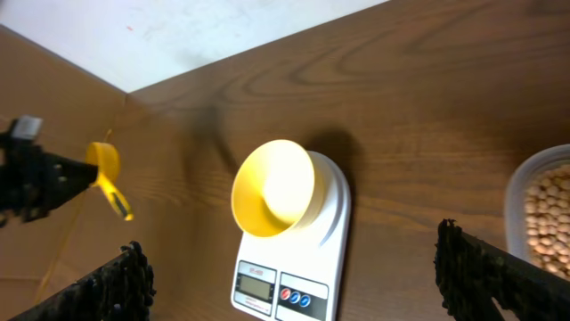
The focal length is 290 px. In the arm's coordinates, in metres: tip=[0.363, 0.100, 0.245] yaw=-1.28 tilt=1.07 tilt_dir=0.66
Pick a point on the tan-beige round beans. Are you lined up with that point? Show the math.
Tan-beige round beans: at (547, 218)
Going straight down, the gripper lands at: (428, 307)
Offset right in the image ≈ 0.103 m
Offset up in the image ≈ 0.051 m
Image right, in the arm's axes = (cos(yaw), sin(yaw)) = (cos(-1.28), sin(-1.28)) = (0.287, -0.958)
Image up, in the arm's axes = (-sin(yaw), cos(yaw)) = (0.958, 0.287)
Move = offset right · image right + offset up · image up = 0.103 · (0.287, -0.958) + 0.051 · (0.958, 0.287) = (0.078, -0.084) m
New position = tip + move = (0.363, 0.100) + (0.078, -0.084) = (0.441, 0.016) m
Length of the move = √(0.078² + (-0.084)²) = 0.115 m
Lined up (within 0.02 m)? 0.115 ≥ 0.02, so no
